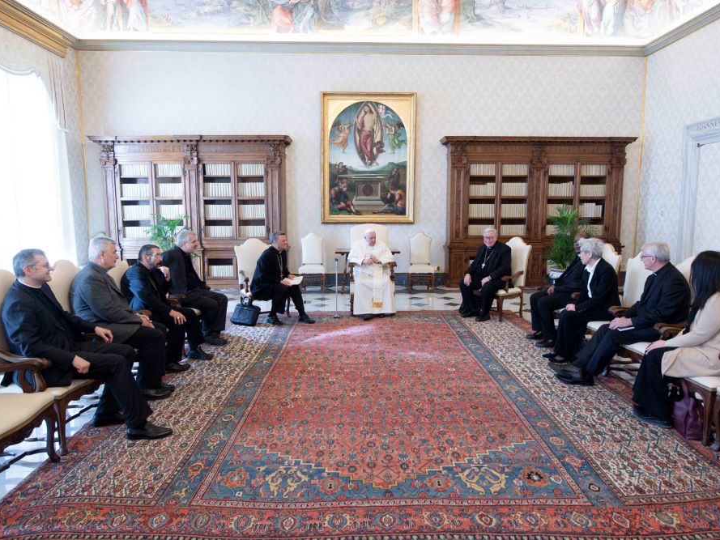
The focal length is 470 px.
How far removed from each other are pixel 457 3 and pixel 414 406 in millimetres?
8512

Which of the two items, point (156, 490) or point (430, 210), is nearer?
point (156, 490)

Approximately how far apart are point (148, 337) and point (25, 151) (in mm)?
5802

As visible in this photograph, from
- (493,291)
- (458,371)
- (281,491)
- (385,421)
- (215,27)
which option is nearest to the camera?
(281,491)

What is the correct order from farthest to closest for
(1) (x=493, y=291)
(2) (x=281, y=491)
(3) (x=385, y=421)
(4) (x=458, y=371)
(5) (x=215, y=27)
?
1. (5) (x=215, y=27)
2. (1) (x=493, y=291)
3. (4) (x=458, y=371)
4. (3) (x=385, y=421)
5. (2) (x=281, y=491)

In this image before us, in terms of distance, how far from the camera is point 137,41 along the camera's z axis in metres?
9.38

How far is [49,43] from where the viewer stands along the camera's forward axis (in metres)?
8.47

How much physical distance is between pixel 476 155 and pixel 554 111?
6.55 ft

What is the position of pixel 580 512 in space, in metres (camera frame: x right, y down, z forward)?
(1.18, 1.30, 2.45)

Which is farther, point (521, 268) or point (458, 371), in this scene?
point (521, 268)

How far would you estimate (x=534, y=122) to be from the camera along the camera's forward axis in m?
9.70

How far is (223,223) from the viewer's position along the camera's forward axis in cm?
987

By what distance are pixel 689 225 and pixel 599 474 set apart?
7.38m

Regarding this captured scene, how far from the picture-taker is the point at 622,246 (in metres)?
9.83

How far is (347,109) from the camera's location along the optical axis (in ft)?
31.7

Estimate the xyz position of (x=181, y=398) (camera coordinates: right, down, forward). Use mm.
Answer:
(-1549, 1118, 4099)

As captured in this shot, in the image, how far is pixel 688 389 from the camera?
323 centimetres

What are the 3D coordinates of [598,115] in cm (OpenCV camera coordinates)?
(503, -326, 966)

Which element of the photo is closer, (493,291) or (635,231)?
(493,291)

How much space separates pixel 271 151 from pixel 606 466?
8201 mm

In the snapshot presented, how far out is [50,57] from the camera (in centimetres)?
858

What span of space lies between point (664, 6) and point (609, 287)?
717 centimetres

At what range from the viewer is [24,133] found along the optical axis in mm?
7784
